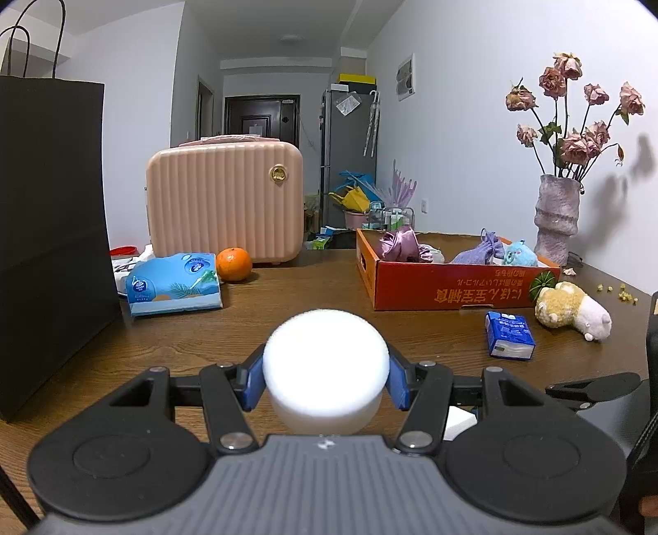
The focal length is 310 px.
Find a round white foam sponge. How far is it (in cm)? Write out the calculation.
Location: (324, 366)
Opposite edges: (263, 372), (389, 372)
Size in the image = 389 − 263 = 126 px
Real size ≈ 5.1 cm
Distance = focal length × real size ÷ size in the image = 310 × 5.1 ÷ 126 = 12.5 cm
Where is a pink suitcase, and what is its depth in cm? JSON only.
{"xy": [224, 202], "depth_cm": 52.9}
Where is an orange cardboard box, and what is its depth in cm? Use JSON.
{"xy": [452, 285], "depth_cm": 40.8}
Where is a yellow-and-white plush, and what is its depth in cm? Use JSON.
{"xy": [571, 307], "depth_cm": 33.7}
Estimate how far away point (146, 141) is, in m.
2.234
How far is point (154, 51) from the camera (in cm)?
192.5
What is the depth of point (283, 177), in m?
0.533
